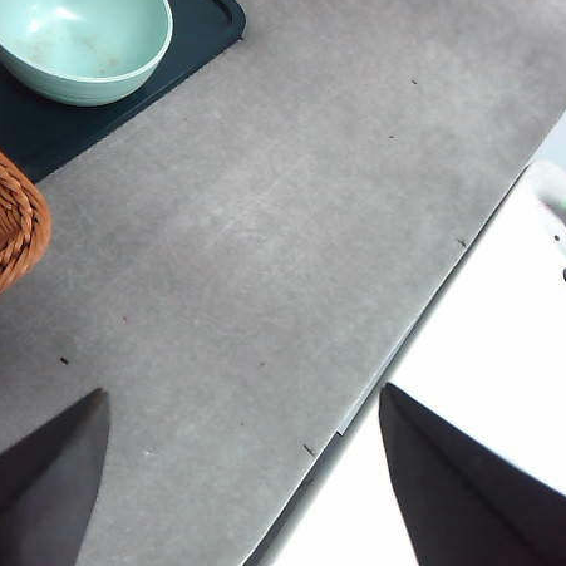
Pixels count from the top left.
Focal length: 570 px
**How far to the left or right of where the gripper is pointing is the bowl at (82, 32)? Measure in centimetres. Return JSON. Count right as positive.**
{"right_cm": -12.1}

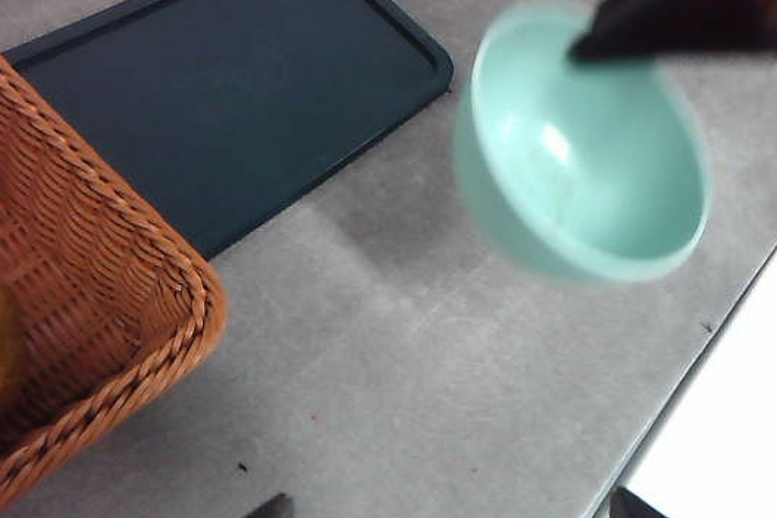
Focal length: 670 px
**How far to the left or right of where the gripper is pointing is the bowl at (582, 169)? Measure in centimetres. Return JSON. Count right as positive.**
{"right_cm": 6.7}

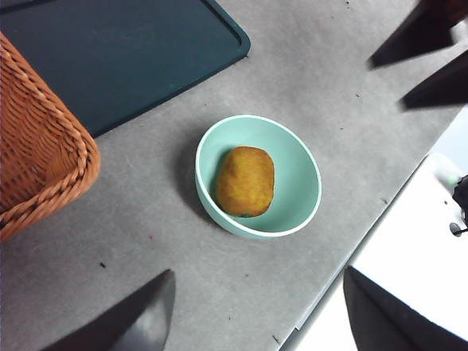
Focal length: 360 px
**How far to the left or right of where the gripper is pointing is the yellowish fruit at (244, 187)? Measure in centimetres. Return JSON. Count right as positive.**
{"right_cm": -1.5}

